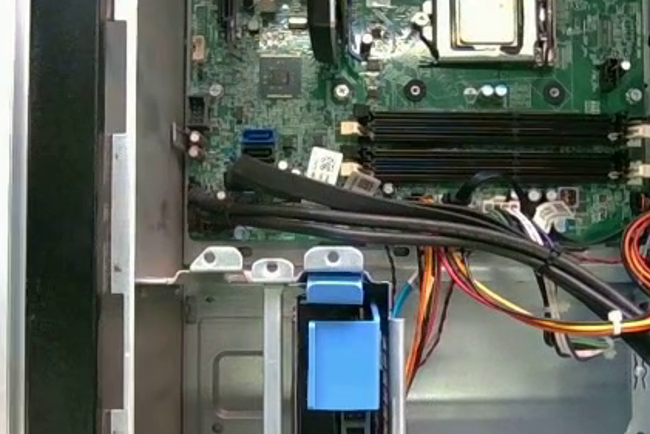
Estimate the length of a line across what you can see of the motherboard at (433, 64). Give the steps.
Physical size ≈ 24.6 cm
Endpoints: (189, 64), (644, 64)
Size in pixels = 644 − 189 = 455 px
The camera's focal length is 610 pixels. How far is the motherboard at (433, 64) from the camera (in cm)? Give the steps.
Depth = focal length × physical size ÷ size in pixels = 610 × 24.6 ÷ 455 = 33.0 cm
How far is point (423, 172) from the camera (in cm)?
31.8
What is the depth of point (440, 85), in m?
0.326
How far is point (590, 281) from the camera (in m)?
0.257
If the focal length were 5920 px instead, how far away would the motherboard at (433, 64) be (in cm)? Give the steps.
Depth = focal length × physical size ÷ size in pixels = 5920 × 24.6 ÷ 455 = 320.1 cm
